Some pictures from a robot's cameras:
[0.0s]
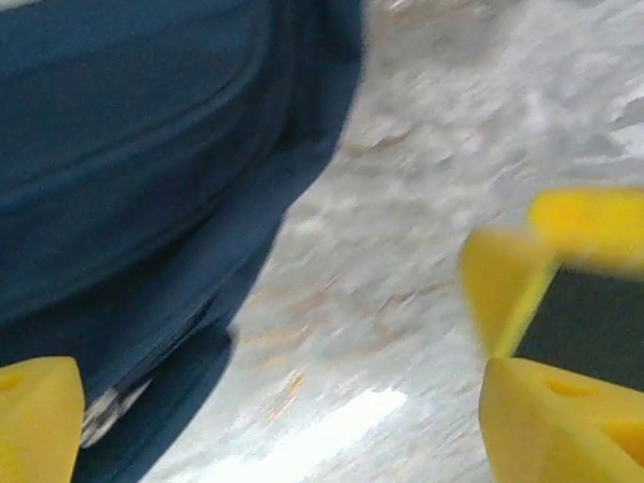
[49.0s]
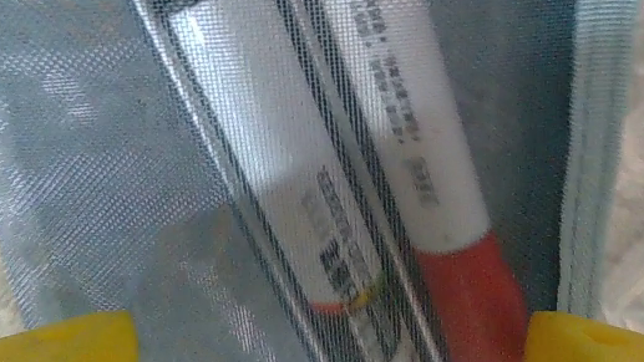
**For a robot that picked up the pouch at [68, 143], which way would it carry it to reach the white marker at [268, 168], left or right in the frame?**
right

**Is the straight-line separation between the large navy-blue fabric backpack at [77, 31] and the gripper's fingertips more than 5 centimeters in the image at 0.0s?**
Yes.

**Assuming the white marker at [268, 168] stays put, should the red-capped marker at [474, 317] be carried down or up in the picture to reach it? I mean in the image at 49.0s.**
up

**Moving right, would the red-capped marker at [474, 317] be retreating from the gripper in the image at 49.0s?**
Yes.

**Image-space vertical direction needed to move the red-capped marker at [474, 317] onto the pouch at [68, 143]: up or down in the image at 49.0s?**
up

